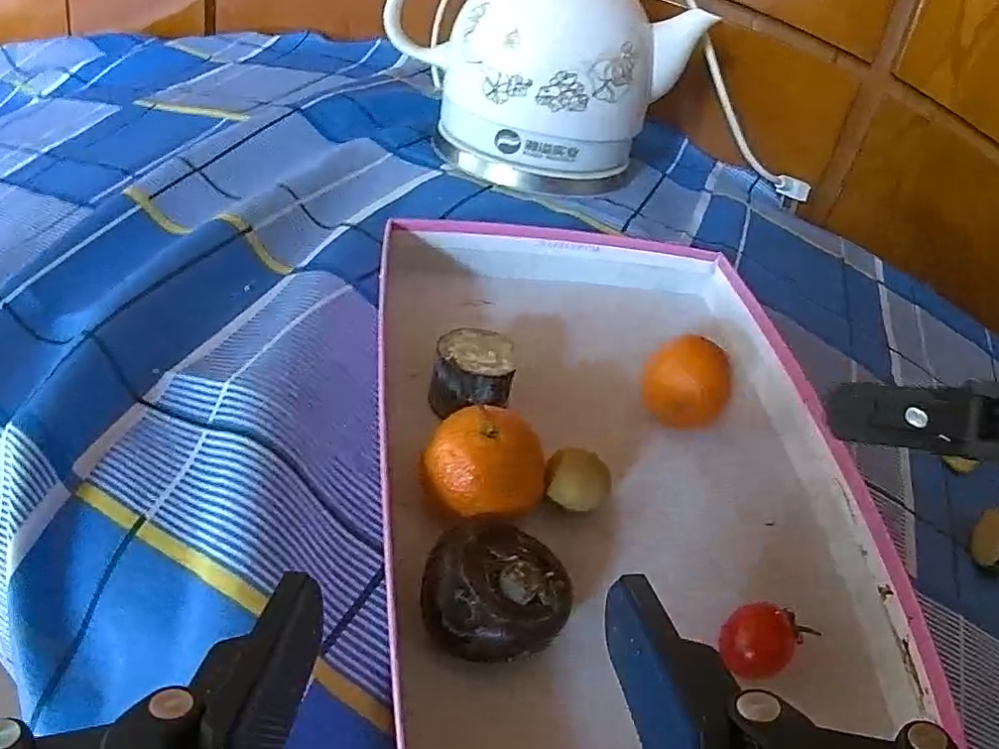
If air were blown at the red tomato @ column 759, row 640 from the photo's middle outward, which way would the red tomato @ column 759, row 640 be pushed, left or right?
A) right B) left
A) right
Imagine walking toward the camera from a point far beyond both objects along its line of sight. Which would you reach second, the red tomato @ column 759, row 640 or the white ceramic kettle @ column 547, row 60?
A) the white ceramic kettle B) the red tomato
B) the red tomato
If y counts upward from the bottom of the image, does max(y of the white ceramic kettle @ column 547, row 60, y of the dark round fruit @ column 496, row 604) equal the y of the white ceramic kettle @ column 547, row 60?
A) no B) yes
B) yes
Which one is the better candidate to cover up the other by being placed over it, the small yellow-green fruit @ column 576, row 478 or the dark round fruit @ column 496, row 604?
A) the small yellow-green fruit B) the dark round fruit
B) the dark round fruit
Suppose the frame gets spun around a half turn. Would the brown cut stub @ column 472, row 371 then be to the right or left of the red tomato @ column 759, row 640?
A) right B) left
A) right
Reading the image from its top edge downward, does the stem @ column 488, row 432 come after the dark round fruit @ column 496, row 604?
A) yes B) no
B) no
